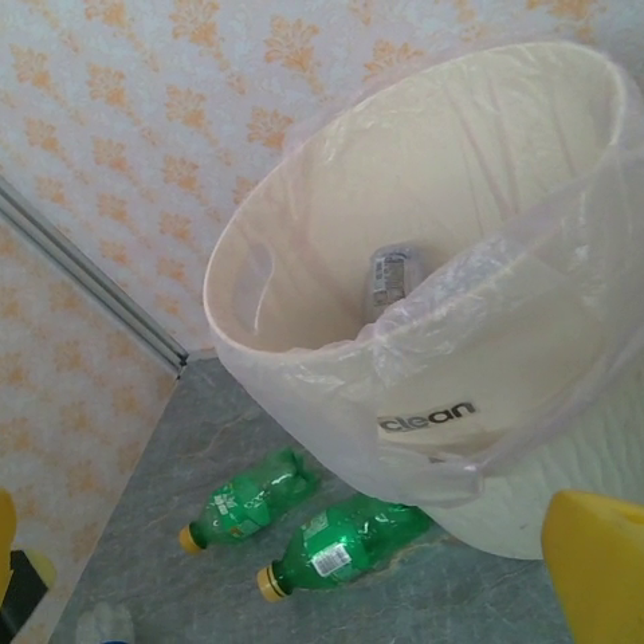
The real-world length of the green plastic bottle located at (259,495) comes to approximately 16.3 centimetres.
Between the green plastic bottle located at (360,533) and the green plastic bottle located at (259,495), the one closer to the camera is the green plastic bottle located at (360,533).
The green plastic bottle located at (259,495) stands 6.0 centimetres high.
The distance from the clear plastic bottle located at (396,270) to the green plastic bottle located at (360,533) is 22.7 centimetres.
